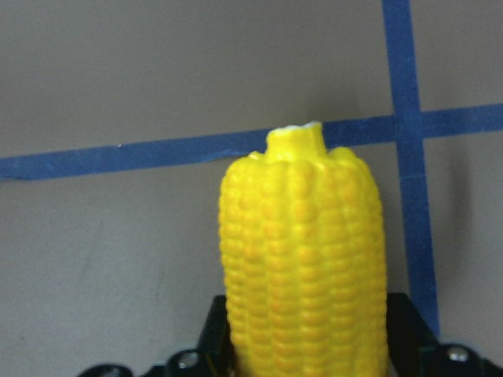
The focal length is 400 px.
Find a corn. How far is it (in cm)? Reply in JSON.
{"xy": [303, 253], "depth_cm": 11.0}
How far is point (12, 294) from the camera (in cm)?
15.9
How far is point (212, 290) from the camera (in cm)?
15.7
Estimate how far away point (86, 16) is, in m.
0.149
